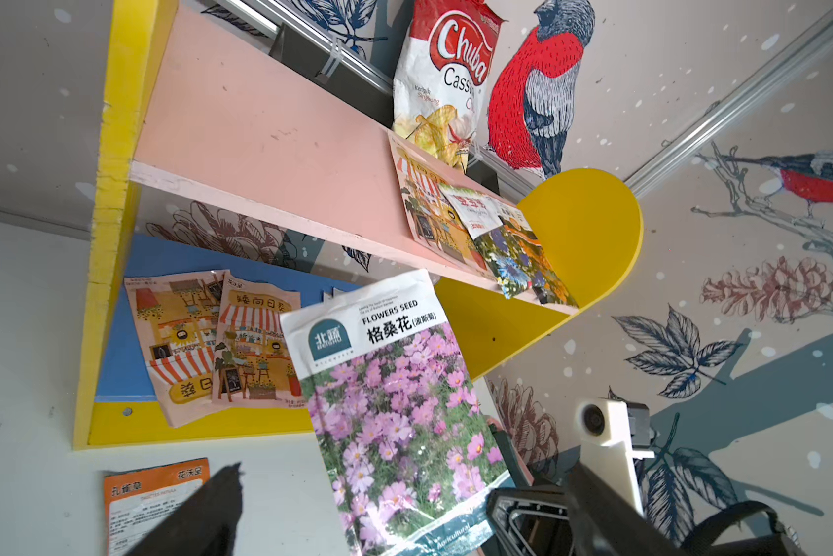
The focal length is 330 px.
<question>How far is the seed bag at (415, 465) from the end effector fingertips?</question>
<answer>11.7 cm.</answer>
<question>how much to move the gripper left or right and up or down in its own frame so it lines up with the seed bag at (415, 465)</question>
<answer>0.7 cm right and 9.2 cm down.</answer>
